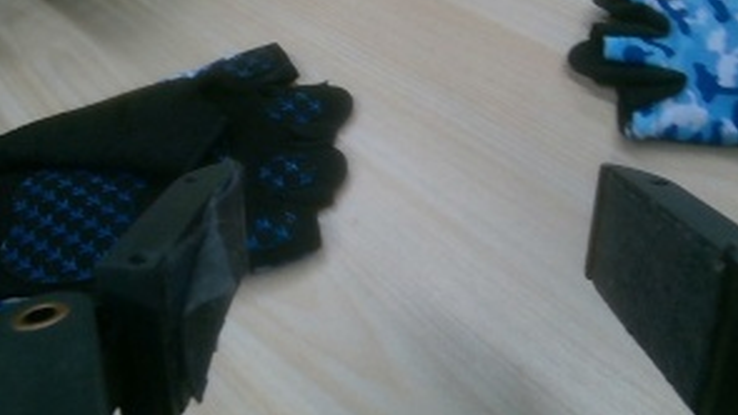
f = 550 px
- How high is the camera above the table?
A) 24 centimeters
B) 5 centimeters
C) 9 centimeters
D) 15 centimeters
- D
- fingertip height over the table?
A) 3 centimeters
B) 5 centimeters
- B
